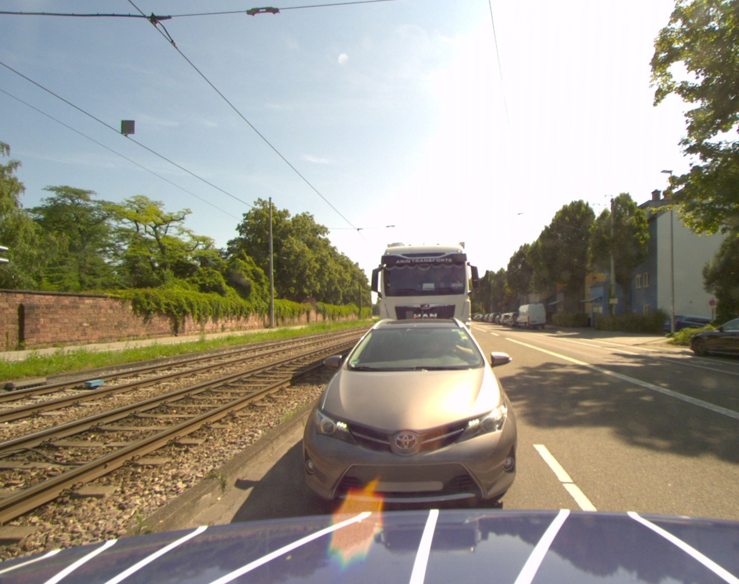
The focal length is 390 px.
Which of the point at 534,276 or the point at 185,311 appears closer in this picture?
the point at 185,311

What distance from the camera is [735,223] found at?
14.4 m

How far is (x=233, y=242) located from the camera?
267 ft

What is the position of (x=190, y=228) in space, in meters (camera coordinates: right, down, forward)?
(-17.80, -6.38, 44.19)

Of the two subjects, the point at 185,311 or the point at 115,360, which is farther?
the point at 185,311

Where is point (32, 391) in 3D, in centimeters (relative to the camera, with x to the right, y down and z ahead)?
(-693, 215, 938)

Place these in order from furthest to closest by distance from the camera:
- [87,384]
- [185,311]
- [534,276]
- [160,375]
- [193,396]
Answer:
[534,276], [185,311], [160,375], [87,384], [193,396]

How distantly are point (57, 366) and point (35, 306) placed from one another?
717 cm

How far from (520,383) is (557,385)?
31.5 inches

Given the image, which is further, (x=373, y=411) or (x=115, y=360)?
(x=115, y=360)

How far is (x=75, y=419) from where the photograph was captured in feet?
23.4

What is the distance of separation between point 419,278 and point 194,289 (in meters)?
20.3

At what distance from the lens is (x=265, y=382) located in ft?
33.6

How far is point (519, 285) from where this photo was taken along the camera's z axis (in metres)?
59.0

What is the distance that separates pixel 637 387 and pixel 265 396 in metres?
7.45

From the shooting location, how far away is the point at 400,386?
356 centimetres

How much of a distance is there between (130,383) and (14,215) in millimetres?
26522

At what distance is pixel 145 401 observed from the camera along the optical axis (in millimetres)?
8333

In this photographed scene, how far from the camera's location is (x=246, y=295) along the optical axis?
32.4 metres

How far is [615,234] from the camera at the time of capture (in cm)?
2839

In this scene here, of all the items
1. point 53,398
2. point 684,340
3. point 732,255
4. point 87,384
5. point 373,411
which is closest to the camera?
point 373,411

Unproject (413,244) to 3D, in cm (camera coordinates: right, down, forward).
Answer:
(147, -146, 1209)

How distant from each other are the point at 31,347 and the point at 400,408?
1764cm
